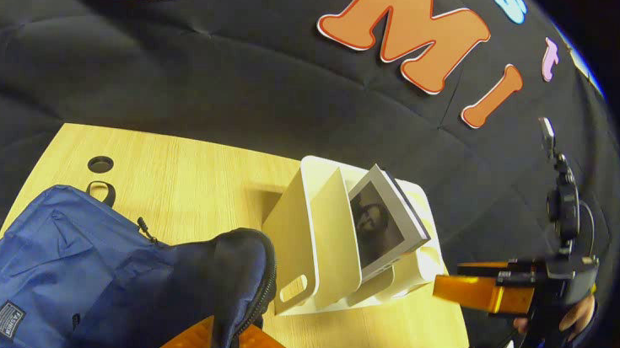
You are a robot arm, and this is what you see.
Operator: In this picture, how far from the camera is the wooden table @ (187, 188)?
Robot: Roughly 50.9 cm.
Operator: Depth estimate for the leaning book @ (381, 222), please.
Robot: It's 42.5 cm away.
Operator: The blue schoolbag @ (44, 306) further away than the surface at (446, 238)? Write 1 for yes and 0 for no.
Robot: 0
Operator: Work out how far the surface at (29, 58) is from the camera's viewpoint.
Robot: Estimated at 25.1 cm.
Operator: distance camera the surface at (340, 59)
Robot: About 49.7 cm.
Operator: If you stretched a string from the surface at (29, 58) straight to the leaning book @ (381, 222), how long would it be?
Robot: Close to 71.7 cm.
